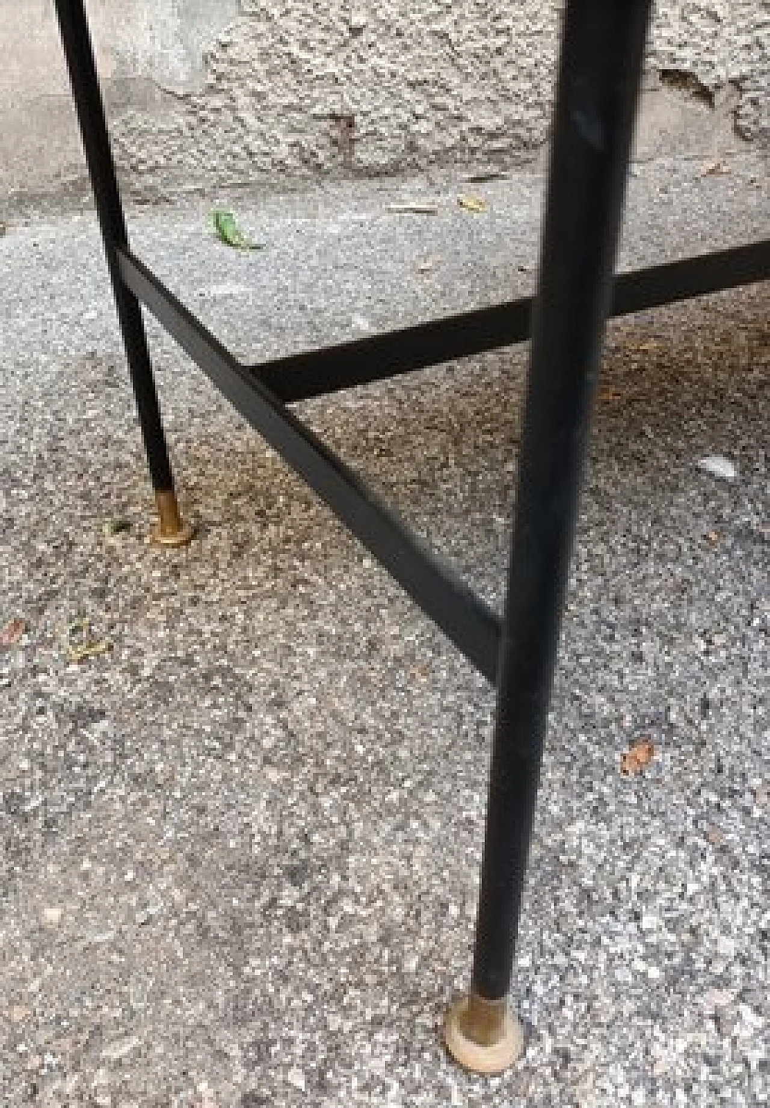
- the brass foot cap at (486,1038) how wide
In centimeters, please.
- Somewhere near 4.2 centimeters.
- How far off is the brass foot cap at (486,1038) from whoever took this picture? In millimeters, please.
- Roughly 812 millimeters.
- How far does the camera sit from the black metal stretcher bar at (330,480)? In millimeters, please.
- Estimated at 838 millimeters.
